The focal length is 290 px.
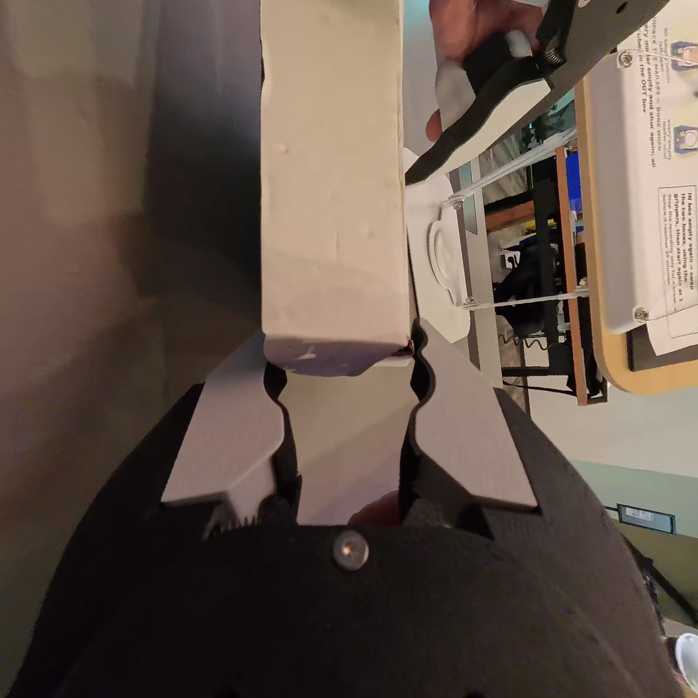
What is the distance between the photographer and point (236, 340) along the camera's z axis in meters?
0.158

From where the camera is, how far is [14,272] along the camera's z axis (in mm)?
98

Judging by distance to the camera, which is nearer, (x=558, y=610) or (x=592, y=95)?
(x=558, y=610)

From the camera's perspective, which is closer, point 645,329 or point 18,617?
point 18,617

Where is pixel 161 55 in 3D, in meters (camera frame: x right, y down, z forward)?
(-0.088, -0.138, 0.138)

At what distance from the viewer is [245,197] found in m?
0.168

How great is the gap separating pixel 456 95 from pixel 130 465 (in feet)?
0.813

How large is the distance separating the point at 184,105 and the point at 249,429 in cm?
16.6

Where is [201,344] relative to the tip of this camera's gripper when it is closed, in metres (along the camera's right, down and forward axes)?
(-0.073, 0.013, -0.009)

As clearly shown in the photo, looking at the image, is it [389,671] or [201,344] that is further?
[201,344]

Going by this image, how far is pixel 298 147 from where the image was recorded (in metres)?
0.088

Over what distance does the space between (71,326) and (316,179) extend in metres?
0.104

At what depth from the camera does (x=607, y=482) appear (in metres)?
4.087

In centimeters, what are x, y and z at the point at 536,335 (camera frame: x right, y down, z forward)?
(198.9, -14.1, 311.4)

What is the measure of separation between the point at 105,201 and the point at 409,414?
0.274 metres

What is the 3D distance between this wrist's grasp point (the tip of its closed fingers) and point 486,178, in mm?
300

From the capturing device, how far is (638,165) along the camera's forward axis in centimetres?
23.7

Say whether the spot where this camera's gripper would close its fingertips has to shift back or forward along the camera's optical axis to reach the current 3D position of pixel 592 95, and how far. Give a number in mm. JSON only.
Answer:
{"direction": "forward", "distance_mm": 81}

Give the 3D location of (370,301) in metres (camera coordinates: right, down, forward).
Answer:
(0.007, -0.015, 0.092)

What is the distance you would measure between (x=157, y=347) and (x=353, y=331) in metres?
0.095

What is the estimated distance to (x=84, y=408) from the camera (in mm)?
109

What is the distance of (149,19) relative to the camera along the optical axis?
0.441 feet

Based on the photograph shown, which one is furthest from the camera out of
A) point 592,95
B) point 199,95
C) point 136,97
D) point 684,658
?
point 684,658

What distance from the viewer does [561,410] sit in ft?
13.103

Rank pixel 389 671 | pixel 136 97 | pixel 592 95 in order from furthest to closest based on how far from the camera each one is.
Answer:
pixel 592 95
pixel 136 97
pixel 389 671

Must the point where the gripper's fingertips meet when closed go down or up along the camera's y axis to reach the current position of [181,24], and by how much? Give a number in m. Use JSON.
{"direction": "up", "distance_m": 0.147}
